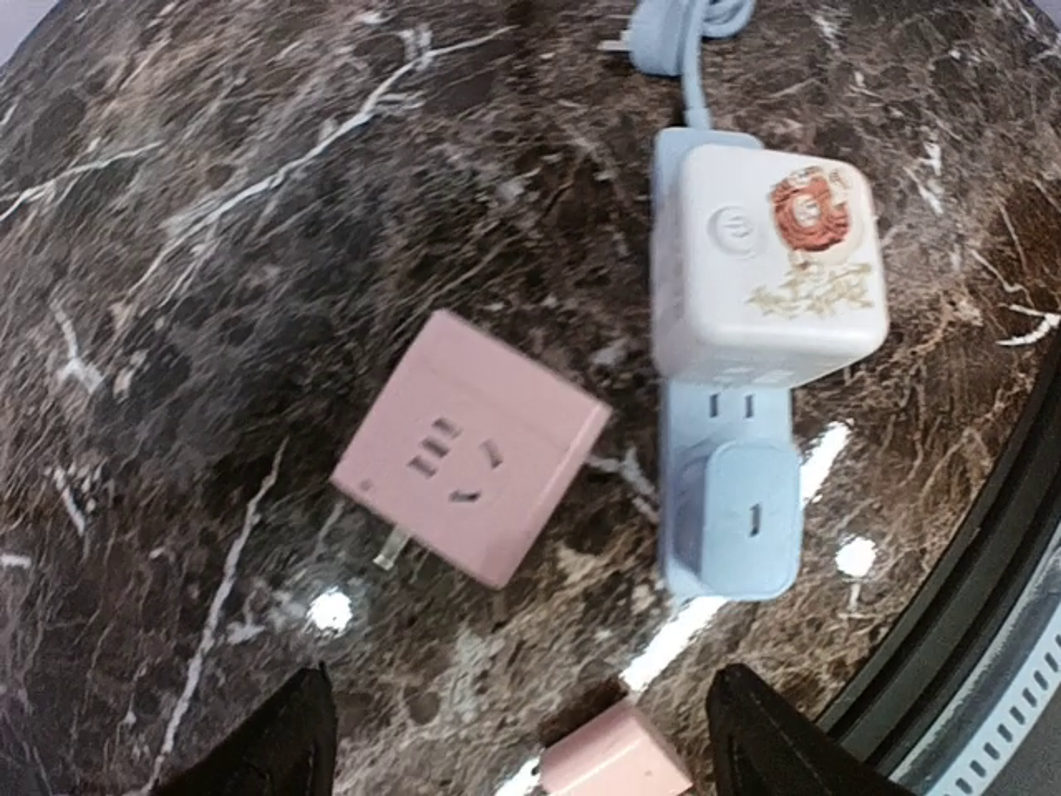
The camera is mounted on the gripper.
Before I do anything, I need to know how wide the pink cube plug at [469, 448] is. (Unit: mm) 58mm, roughly.
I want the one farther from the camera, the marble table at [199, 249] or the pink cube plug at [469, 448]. The marble table is more distant.
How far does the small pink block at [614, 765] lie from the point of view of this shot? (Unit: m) 0.169m.
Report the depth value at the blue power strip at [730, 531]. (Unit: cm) 13.7cm.
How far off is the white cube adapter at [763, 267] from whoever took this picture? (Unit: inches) About 5.0in.
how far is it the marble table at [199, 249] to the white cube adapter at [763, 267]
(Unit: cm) The distance is about 24.0cm.
